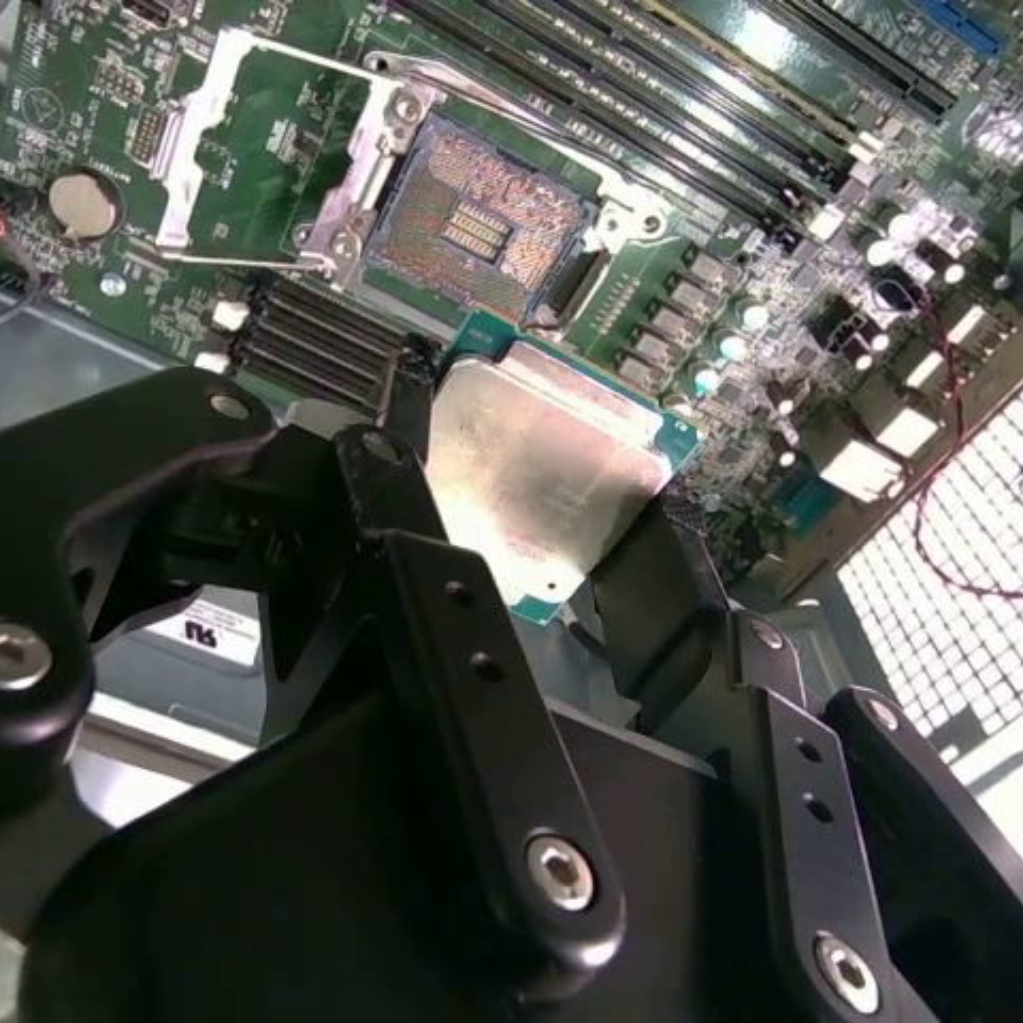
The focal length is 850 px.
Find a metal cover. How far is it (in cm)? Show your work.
Position in the image: (544, 463)
Edges: (440, 389), (619, 538)
Span in pixels = √((619 − 440)² + (538 − 389)²) = 233 px
Real span ≈ 4.1 cm
Distance from the camera = focal length × real span / span in pixels = 850 × 4.1 / 233 = 15.0 cm
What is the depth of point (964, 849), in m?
0.093
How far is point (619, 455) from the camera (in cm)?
14.4
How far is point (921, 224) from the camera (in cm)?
26.2
